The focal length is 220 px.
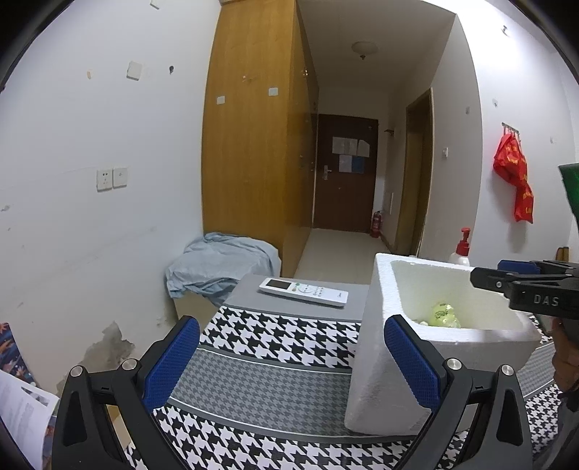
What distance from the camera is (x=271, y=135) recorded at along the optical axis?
1.23 m

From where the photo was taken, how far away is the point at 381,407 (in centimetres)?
15.7

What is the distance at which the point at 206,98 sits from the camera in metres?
1.19

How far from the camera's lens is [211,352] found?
1.005 feet

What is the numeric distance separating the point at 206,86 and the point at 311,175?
6.526 ft

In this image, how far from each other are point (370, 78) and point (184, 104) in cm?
287.2

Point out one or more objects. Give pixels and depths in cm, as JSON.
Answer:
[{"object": "white foam box", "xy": [376, 347], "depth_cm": 15.5}, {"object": "white remote", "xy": [303, 291], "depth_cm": 46.4}, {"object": "green snack packet", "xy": [443, 315], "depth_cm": 22.9}]

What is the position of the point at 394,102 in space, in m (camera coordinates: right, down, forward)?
(1.605, -2.319, 2.609)

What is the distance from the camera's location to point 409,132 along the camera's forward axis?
2185 millimetres

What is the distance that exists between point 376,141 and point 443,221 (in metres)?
2.38

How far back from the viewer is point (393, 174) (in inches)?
115.08

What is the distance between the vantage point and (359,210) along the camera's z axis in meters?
3.73

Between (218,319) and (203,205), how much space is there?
1.26 metres

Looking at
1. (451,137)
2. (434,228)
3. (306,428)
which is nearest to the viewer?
(306,428)

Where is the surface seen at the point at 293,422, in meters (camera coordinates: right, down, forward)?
(0.003, 0.201, 0.205)

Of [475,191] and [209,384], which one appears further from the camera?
[475,191]

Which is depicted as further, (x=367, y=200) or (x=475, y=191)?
(x=367, y=200)

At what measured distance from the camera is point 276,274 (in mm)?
1406
